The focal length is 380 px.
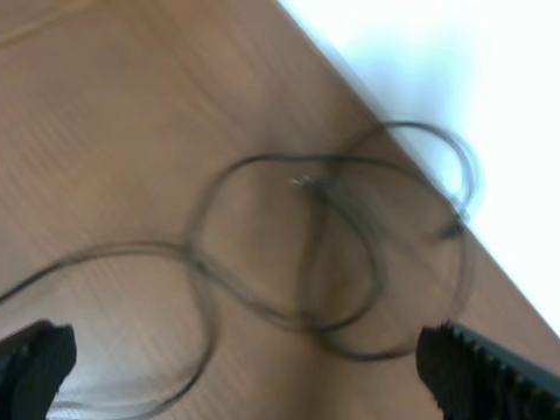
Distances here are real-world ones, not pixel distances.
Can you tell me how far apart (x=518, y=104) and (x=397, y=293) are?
0.193 metres

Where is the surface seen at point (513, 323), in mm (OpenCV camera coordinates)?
(240, 117, 407)

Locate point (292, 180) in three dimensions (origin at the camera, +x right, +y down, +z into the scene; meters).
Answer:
(0.011, -0.029, 0.379)

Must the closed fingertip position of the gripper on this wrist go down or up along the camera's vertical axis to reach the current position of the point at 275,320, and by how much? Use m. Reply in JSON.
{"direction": "down", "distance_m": 0.066}

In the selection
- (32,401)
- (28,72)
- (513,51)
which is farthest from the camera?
(28,72)

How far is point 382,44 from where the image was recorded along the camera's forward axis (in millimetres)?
376

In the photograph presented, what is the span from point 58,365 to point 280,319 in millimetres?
267

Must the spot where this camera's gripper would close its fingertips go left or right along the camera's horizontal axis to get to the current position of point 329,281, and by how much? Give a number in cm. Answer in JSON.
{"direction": "right", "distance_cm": 5.5}

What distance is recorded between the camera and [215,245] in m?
0.345

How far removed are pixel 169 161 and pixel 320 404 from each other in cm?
25.9

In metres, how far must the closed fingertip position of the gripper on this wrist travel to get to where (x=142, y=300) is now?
0.252

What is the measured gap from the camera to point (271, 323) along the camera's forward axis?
342 mm

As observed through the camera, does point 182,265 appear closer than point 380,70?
Yes

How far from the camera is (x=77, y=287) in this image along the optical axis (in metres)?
0.306

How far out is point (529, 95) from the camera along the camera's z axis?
30.0 cm

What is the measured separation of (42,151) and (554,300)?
0.510 m

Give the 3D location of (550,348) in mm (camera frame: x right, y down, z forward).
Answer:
(278, 143, 412)

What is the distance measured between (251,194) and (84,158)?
157 mm

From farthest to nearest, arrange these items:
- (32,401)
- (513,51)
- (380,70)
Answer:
(380,70) → (513,51) → (32,401)

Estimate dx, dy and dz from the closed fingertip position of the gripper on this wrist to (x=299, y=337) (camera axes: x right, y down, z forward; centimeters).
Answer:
(2.6, 8.2, 25.1)

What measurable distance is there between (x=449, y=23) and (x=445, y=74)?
4.2 centimetres

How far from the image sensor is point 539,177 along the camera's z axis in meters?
0.332

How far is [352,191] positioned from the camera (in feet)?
1.289

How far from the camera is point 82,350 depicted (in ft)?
0.973

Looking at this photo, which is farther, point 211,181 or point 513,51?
point 211,181

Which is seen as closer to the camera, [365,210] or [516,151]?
[516,151]

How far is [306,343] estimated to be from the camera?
347mm
